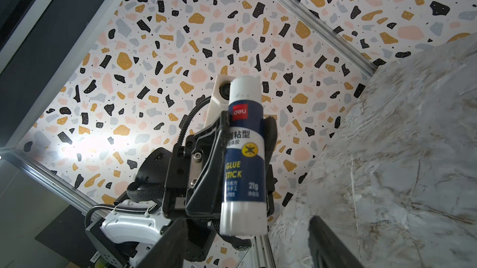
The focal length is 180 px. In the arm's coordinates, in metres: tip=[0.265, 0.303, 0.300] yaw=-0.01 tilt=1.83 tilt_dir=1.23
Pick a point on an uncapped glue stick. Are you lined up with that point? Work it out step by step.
Uncapped glue stick: at (245, 151)
Spot straight below the gripper: (245, 226)
Gap right in the image ≈ 0.026 m
Gap up in the image ≈ 0.012 m
Image right, in the arm's axes = (cos(yaw), sin(yaw)) = (cos(-0.01), sin(-0.01)) = (1.000, -0.010)
Image up, in the arm's axes = (-sin(yaw), cos(yaw)) = (0.010, 1.000)
Move = gap right × image right + gap up × image up = 0.026 × (1.000, -0.010) + 0.012 × (0.010, 1.000) = (0.026, 0.012) m
Goal = tip + move = (0.265, 0.303) + (0.026, 0.012) = (0.291, 0.315) m
Length of the move = √(0.026² + 0.012²) = 0.029 m
Lined up (within 0.02 m)? 0.029 ≥ 0.02, so no
